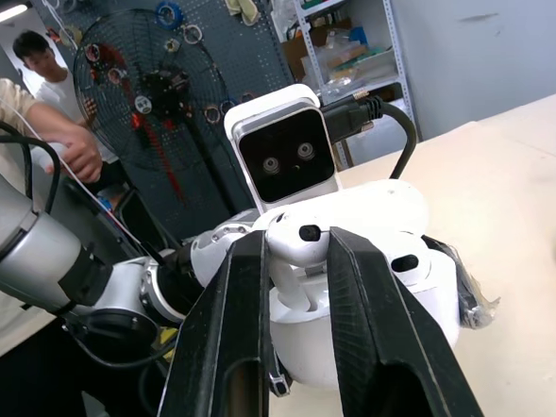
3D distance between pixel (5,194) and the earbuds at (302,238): 24.3cm.
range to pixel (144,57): 112.3cm.
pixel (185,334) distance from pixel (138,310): 25.7cm.
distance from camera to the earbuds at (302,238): 9.9cm.
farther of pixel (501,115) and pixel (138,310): Pixel (501,115).
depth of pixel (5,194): 24.7cm.
